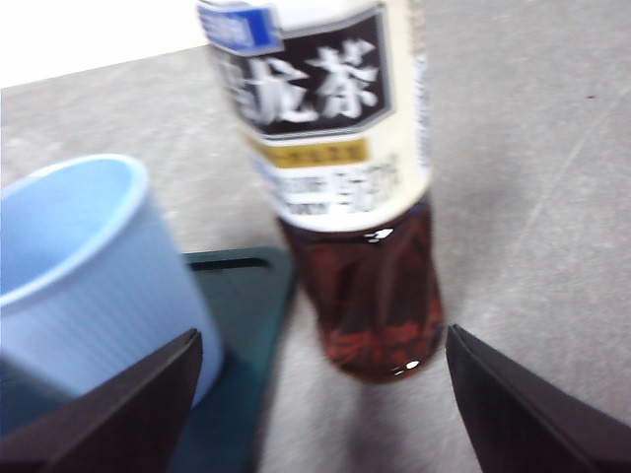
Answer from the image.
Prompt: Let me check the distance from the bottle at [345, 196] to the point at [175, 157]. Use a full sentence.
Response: The estimated distance from the point at [175, 157] to the bottle at [345, 196] is 0.313 m.

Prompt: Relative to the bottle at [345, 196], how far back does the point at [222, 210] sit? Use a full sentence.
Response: In this image, the point at [222, 210] is behind the bottle at [345, 196] by roughly 0.196 m.

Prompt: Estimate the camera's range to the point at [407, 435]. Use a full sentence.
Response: The camera sees the point at [407, 435] at a depth of 0.186 m.

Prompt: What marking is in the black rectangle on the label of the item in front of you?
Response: White Chinese characters

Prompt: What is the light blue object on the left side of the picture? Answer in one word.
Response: Cup

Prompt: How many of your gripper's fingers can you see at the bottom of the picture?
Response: You can see two gripper fingers.

